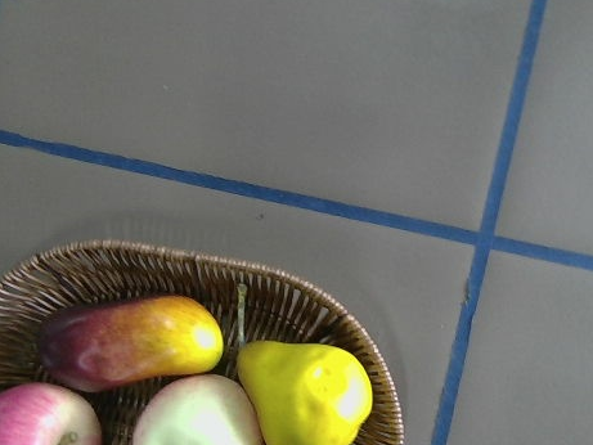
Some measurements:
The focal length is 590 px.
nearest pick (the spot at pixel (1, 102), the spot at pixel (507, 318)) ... The spot at pixel (507, 318).
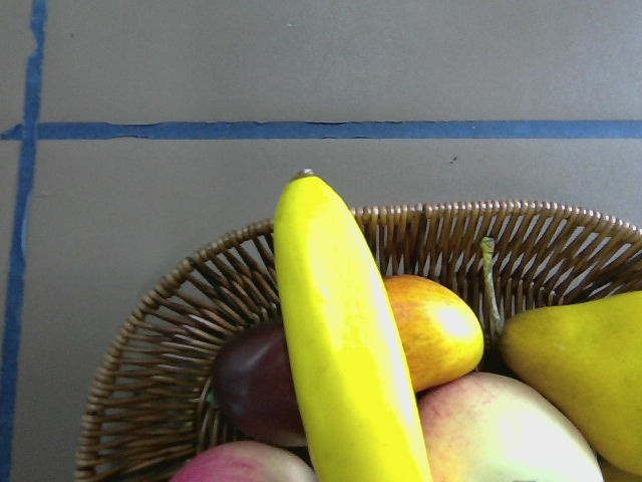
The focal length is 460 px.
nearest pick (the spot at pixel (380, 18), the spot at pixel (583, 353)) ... The spot at pixel (583, 353).
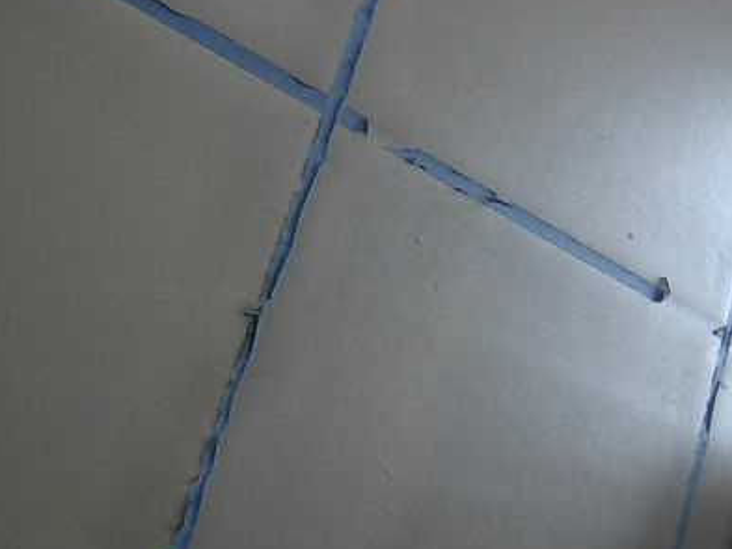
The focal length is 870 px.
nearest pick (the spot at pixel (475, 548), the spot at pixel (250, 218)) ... The spot at pixel (250, 218).
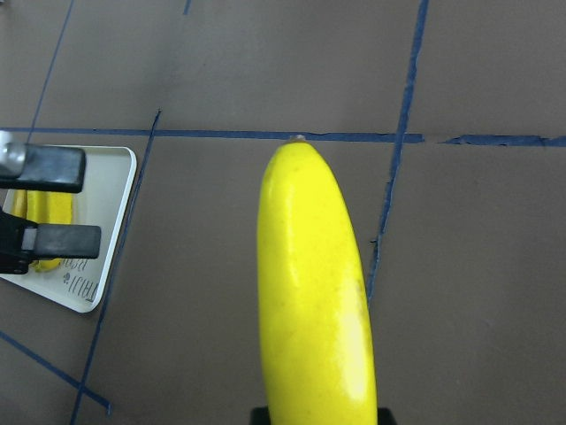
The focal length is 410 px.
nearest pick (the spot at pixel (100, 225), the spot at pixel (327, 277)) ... The spot at pixel (327, 277).
